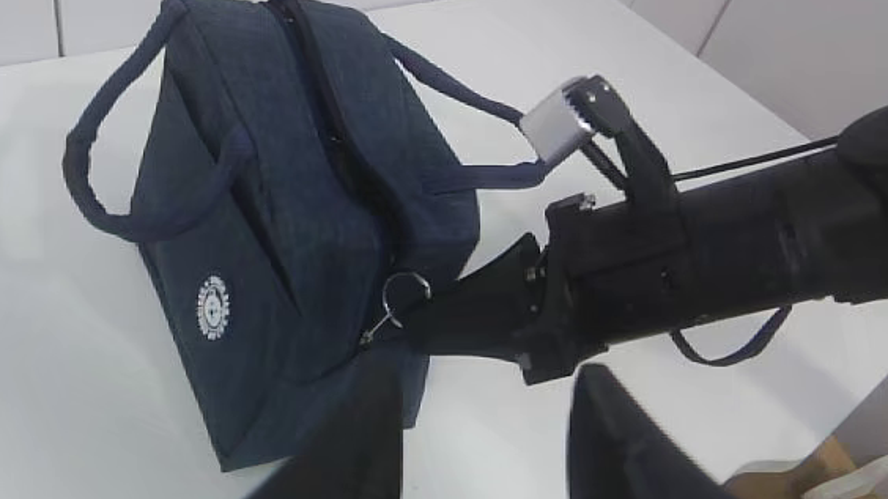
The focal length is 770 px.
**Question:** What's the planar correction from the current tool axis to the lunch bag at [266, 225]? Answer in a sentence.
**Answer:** Go 9.9 centimetres to the left and 6.0 centimetres down.

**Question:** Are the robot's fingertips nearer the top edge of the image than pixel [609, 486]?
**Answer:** Yes.

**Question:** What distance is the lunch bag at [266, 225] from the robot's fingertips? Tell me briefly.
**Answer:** About 25.7 centimetres straight-line.

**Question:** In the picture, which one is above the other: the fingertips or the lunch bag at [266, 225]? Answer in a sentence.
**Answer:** In the picture, the lunch bag at [266, 225] is above the fingertips.

